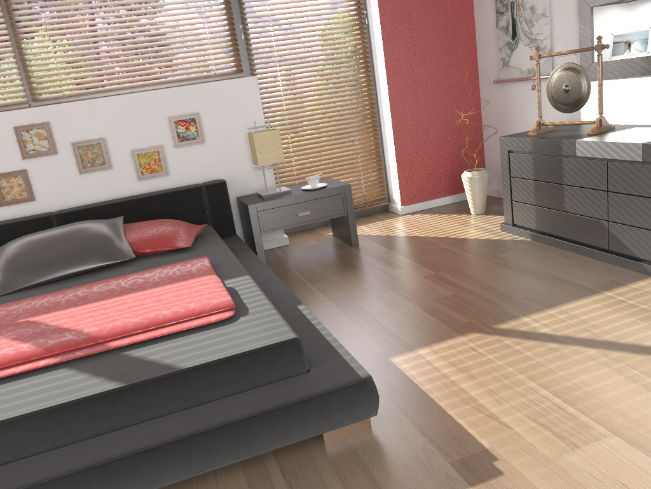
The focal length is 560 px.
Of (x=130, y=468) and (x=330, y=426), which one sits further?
(x=330, y=426)

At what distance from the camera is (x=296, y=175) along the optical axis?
14.2 ft

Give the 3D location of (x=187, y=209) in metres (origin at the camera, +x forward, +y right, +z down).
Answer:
(3.67, -0.90, -0.23)

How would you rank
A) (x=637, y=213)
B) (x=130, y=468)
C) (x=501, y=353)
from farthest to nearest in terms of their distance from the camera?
(x=637, y=213) > (x=501, y=353) > (x=130, y=468)

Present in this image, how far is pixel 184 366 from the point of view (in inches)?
67.4

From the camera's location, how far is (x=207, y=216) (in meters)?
3.72

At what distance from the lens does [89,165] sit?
3.60 meters

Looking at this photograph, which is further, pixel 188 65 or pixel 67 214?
pixel 188 65

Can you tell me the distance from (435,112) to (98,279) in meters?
2.83

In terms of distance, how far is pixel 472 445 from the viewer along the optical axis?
1.64m

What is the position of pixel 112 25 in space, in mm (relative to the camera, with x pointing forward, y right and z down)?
(3730, -1411, -1445)

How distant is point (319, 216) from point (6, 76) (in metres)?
2.21

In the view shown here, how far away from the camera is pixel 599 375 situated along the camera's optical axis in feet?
6.20

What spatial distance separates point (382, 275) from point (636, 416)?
65.6 inches

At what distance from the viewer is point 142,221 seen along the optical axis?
10.8ft

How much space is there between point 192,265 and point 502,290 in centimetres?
149

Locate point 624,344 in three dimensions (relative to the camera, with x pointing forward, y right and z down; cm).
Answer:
(206, 109, 36)

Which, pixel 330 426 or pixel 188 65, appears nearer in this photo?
pixel 330 426

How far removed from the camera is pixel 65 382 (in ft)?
5.65

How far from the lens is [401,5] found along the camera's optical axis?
13.6 feet

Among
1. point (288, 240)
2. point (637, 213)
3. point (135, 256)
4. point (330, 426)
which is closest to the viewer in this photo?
point (330, 426)

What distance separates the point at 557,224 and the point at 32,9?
138 inches

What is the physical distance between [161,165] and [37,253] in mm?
1089
